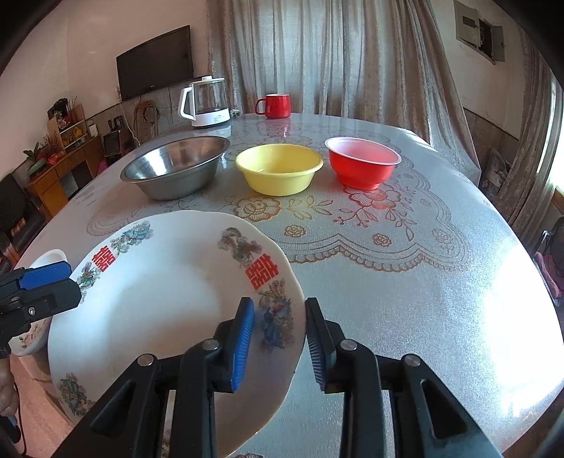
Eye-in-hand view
- the point at <347, 184> farther than the point at <109, 336> by: 16.8 centimeters.
- more remote of the point at <384, 286> and the point at <207, 368>: The point at <384, 286>.
- camera range to the point at <350, 181>: 28.3 centimeters.
- camera range to the point at <333, 105>: 150.5 centimeters.
